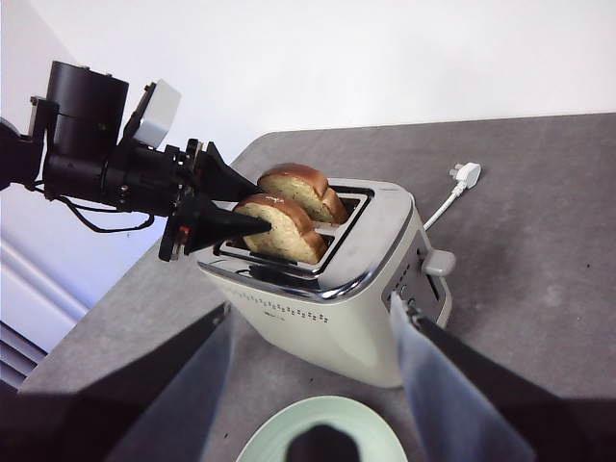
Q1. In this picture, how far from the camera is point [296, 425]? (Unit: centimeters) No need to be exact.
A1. 49 centimeters

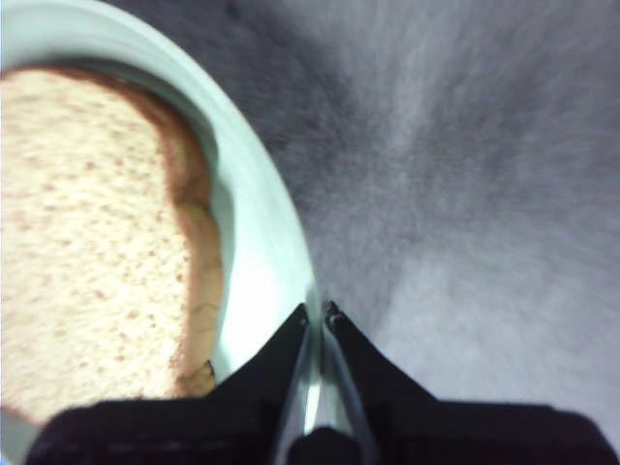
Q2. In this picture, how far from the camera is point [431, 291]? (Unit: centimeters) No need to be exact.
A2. 16 centimeters

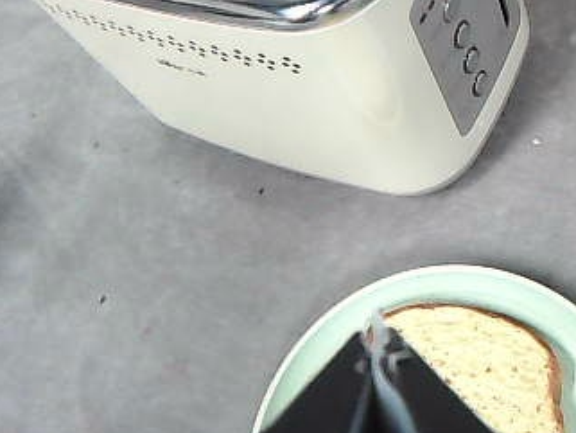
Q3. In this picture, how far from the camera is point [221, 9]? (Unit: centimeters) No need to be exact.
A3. 35 centimeters

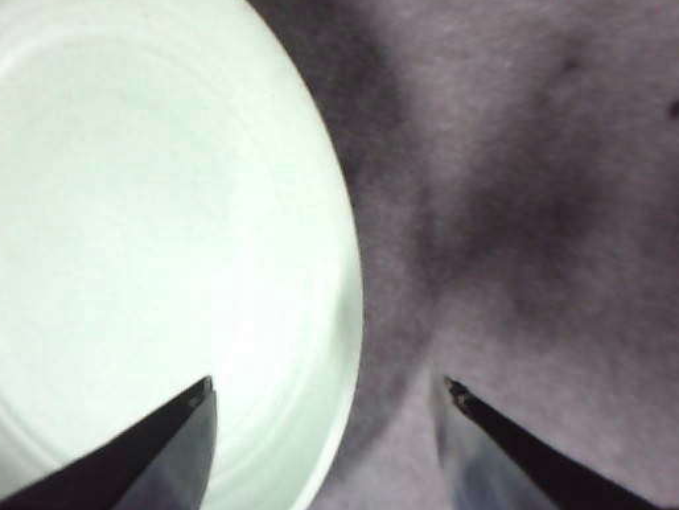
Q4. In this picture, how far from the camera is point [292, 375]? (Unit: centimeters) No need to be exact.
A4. 17 centimeters

